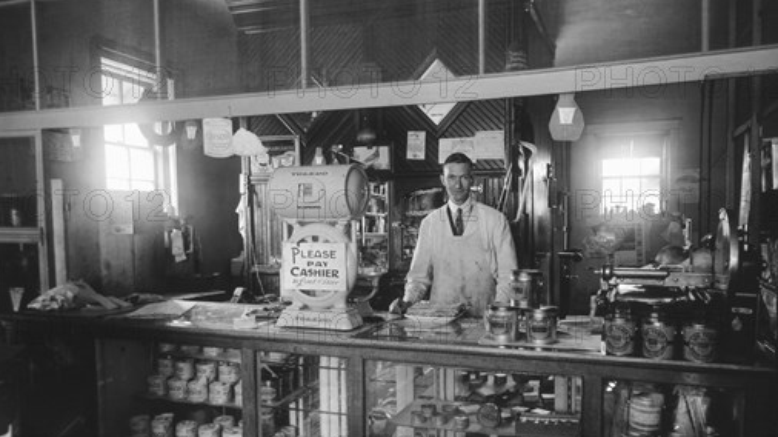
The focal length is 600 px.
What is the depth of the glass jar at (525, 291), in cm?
266.8
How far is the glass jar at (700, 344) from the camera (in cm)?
215.4
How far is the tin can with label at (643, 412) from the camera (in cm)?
245.3
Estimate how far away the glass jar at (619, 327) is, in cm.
226.8
